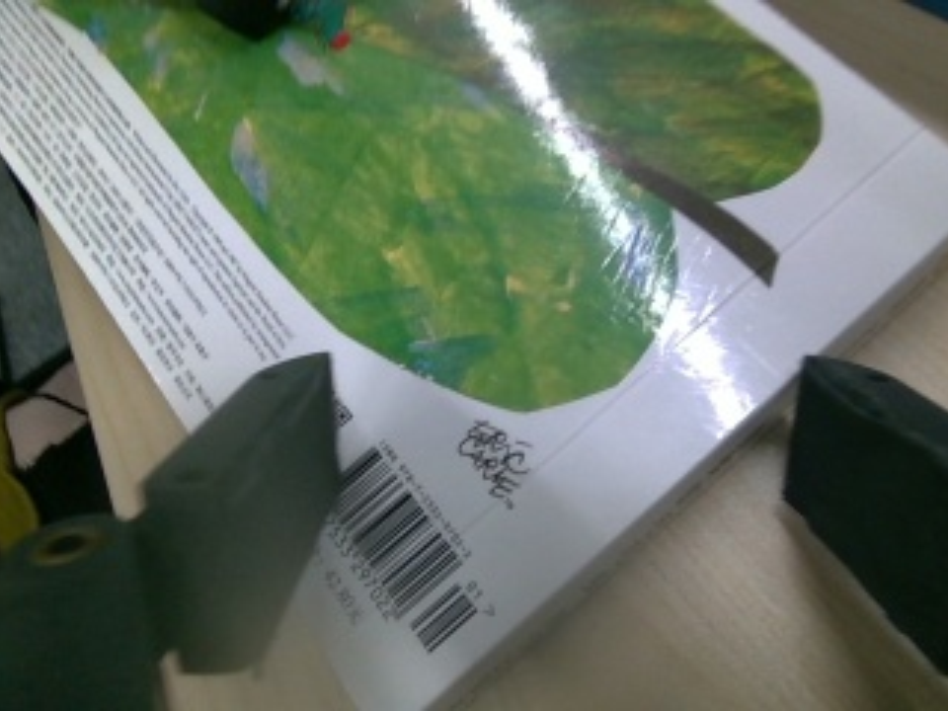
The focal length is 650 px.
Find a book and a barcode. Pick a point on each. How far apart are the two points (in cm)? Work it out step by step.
Book: at (573, 205), depth ≈ 10.0 cm
Barcode: at (389, 528), depth ≈ 9.0 cm
Offset across the image ≈ 5.4 cm
Depth offset = 10.0 - 9.0 = 1.0 cm
Total distance = √(offset across the image² + depth offset²) = √(5.4² + 1.0²) = 5.5 cm
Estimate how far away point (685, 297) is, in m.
0.092
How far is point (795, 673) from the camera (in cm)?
9.6
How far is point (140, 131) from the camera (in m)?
0.136
